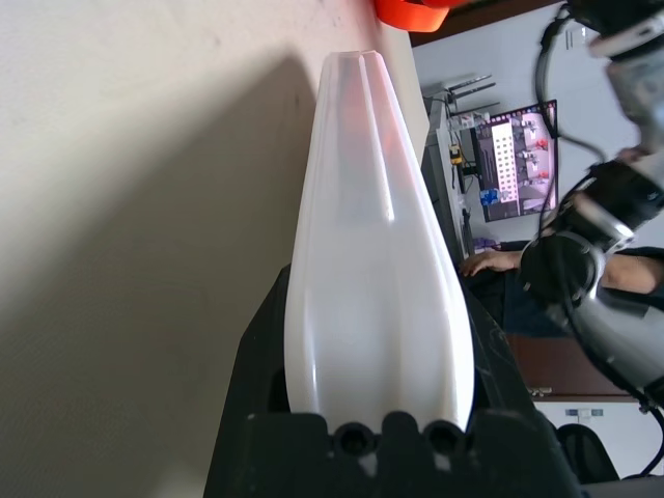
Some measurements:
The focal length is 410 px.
Give me the depth of the spot at (404,155). [inches] A rough figure will do.
4

If you measured from the camera, would the spot at (377,444) or the spot at (403,187) be closer?
spot at (377,444)

Tell me how far into the scene the spot at (273,381) sits, measured from the camera. [inches] A rough figure will do.
3

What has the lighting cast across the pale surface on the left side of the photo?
It has cast a large, dark shadow.

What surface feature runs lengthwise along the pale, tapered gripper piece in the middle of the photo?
Smooth ridges run lengthwise along it.

How far does the spot at (372,238) lie from the point of view of this shot? [inches] A rough figure will do.
3

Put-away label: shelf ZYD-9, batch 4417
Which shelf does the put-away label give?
The label gives shelf ZYD-9.

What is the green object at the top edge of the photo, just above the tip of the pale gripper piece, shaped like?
It's orange-red, not green, and looks rounded.

